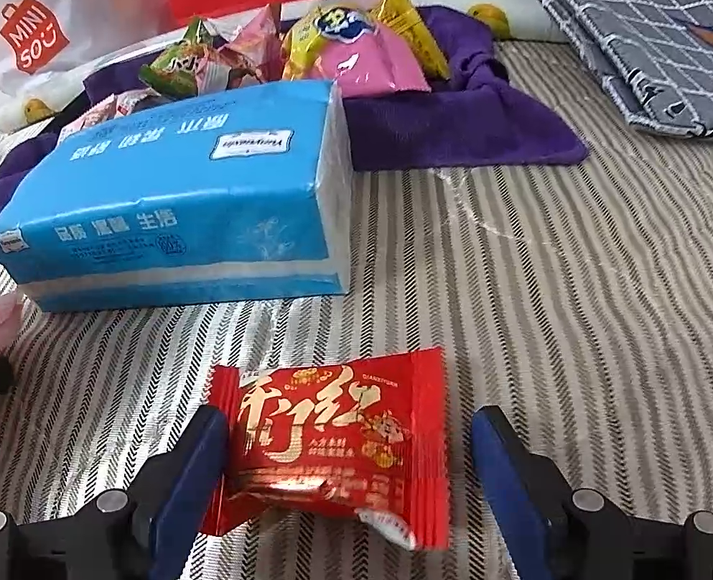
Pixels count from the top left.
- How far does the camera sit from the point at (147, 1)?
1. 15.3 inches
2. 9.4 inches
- 1
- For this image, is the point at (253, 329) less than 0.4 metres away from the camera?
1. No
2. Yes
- 2
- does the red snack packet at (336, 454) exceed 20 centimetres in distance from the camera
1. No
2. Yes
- 1
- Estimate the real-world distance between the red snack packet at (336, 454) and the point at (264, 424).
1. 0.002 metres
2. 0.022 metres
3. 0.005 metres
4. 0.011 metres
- 2
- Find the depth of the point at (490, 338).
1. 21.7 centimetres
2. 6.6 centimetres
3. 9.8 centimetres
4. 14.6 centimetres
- 4
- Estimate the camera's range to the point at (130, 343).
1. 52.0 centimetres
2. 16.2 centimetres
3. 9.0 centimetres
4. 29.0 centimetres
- 2
